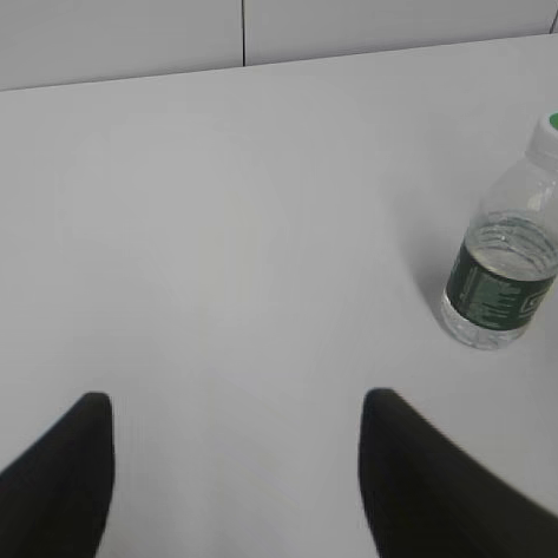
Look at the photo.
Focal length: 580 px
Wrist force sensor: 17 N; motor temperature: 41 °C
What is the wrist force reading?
The wrist force sensor reads 17 N.
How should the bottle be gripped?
Grip it gently around the body and keep it upright, since thin plastic can squash and it holds liquid.
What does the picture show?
A small clear plastic bottle with a dark green label stands on a white surface, with two dark gripper fingers at the bottom of the view.
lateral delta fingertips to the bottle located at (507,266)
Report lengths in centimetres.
16.7 cm to the right.
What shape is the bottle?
Roughly cylindrical, narrowing towards the top
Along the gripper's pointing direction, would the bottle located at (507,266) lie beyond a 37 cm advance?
No.
